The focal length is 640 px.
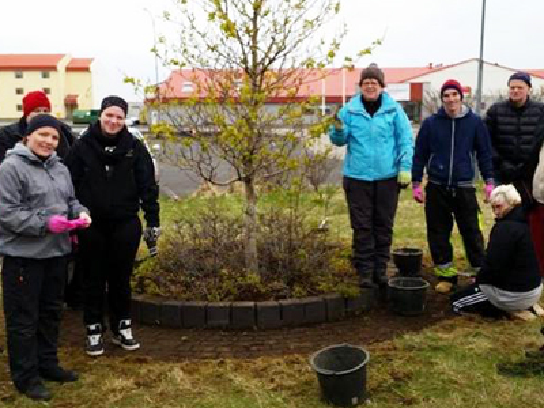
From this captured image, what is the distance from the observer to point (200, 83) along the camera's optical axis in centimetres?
512

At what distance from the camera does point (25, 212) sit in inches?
147

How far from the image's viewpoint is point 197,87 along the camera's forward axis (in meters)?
5.14

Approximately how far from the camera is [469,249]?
608 cm

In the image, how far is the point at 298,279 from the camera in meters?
5.36

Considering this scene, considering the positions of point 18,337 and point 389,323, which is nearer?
point 18,337

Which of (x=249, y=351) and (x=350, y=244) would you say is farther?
(x=350, y=244)

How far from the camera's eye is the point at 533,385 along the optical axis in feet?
12.6

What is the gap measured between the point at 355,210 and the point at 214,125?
1.40 meters

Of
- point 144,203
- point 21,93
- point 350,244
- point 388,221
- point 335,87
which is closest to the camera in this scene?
point 144,203

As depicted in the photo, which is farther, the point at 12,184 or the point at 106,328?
the point at 106,328

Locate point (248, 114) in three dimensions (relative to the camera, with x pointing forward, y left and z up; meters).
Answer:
(4.91, 0.18, 0.68)

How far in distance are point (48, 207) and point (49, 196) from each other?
67 millimetres

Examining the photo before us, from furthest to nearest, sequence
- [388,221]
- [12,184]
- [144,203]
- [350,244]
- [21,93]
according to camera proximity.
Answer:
[21,93] → [350,244] → [388,221] → [144,203] → [12,184]

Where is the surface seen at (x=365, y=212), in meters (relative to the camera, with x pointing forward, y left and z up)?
(5.41, -0.79, -0.07)

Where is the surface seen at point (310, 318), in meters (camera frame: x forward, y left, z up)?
(5.03, -0.30, -0.90)

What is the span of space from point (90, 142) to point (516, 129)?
3460 mm

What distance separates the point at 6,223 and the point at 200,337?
67.9 inches

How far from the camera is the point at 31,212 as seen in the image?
3.77 m

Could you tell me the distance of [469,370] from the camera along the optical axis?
4092mm

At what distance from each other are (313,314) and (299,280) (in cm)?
39

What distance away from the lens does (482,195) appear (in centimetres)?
1153

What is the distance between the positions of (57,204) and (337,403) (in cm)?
202
